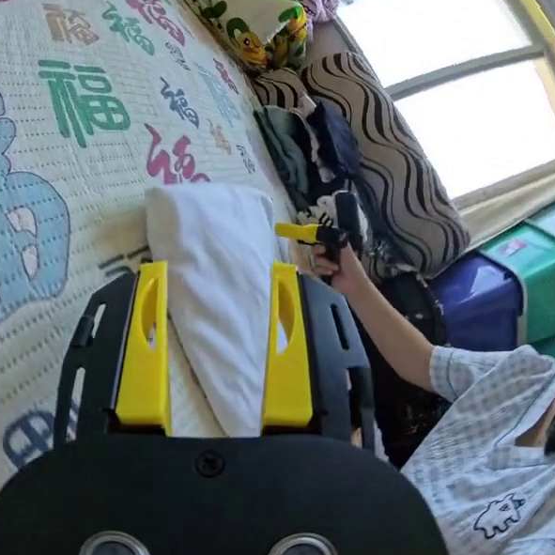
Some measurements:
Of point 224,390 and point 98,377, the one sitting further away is point 224,390.
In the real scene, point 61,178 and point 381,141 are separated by 49 inches, point to point.
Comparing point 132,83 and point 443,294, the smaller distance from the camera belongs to point 132,83.
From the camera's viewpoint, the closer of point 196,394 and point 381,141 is point 196,394.
